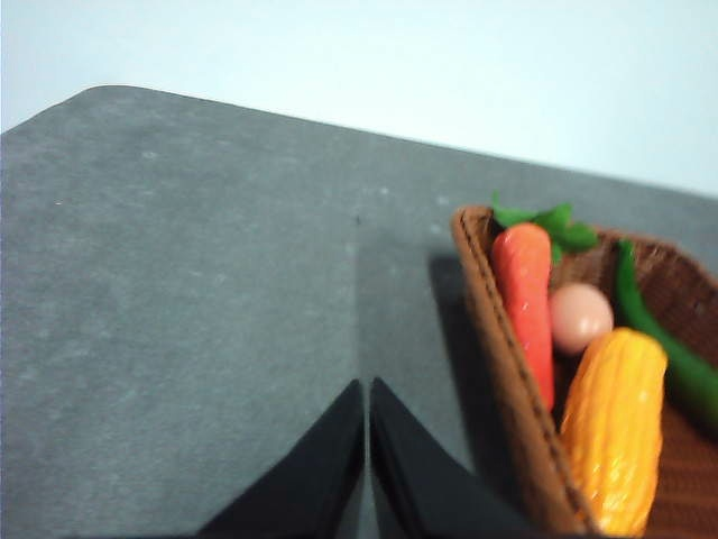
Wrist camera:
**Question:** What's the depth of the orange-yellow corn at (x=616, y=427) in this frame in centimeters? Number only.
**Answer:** 23.8

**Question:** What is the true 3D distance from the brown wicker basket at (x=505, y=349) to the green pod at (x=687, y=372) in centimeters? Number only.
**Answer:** 14.3

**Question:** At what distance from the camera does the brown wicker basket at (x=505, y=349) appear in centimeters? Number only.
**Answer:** 25.4

